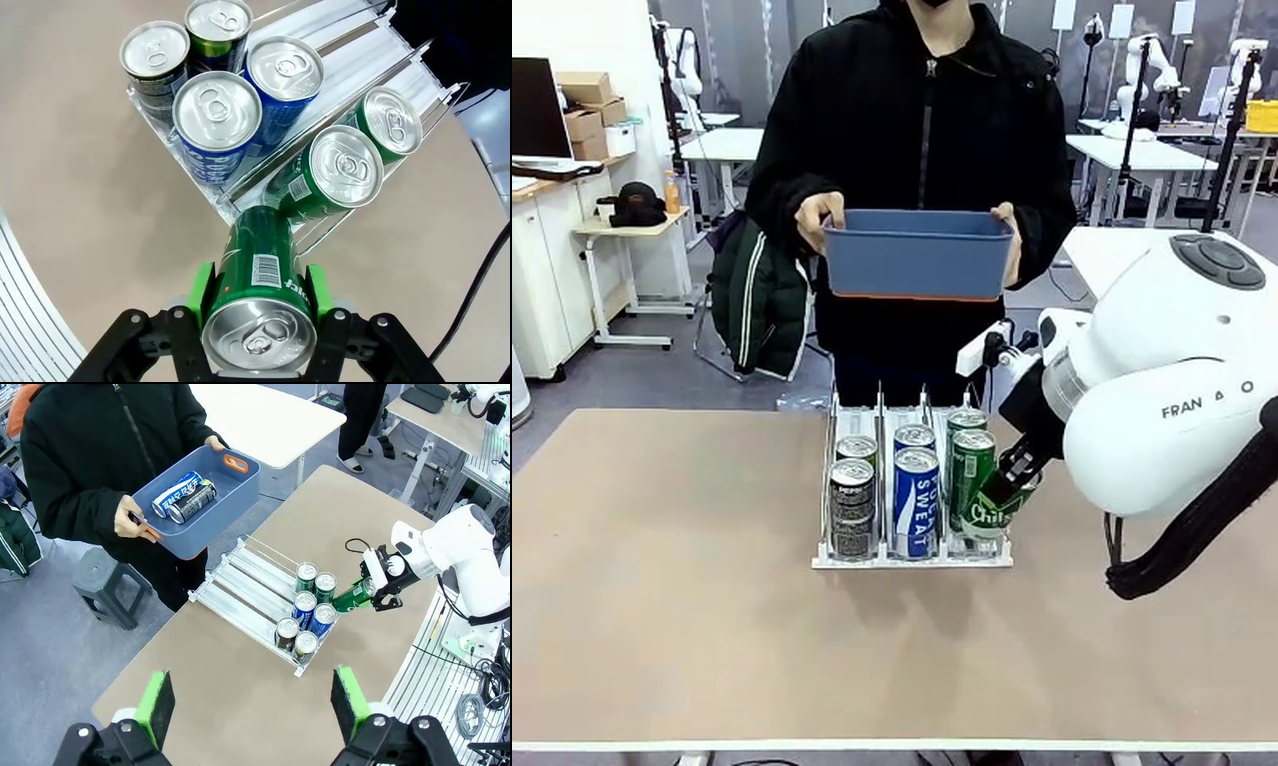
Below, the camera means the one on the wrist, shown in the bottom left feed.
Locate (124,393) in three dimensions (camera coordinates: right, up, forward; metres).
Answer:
(-0.313, 0.439, 0.585)

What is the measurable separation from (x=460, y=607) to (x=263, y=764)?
86.6cm

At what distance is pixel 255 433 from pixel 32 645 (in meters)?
1.98

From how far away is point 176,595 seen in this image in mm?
1345

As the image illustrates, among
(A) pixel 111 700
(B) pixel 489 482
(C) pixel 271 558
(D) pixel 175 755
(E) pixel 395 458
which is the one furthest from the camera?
(E) pixel 395 458

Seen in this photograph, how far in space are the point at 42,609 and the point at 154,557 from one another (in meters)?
1.50

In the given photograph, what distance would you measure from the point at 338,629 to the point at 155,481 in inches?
24.05

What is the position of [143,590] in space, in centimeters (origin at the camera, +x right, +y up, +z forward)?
(-70.3, -9.8, 179.9)

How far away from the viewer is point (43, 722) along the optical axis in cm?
139.9

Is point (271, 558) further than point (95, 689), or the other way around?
point (95, 689)

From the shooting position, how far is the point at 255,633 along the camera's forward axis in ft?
2.60

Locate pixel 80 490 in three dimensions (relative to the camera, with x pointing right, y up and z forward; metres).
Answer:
(-0.434, 0.215, 0.646)

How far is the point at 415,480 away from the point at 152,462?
1.71 metres

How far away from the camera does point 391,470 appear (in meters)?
2.44

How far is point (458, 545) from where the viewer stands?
0.45 m

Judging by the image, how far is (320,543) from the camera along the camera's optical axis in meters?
0.94

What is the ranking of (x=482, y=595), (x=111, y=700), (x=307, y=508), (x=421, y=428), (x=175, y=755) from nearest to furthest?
(x=482, y=595)
(x=175, y=755)
(x=111, y=700)
(x=307, y=508)
(x=421, y=428)

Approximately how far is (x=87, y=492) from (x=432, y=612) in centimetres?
113.2

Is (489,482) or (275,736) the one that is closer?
(275,736)

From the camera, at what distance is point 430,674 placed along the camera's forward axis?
0.83 m

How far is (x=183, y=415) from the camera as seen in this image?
804 millimetres

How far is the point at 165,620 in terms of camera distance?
1783mm
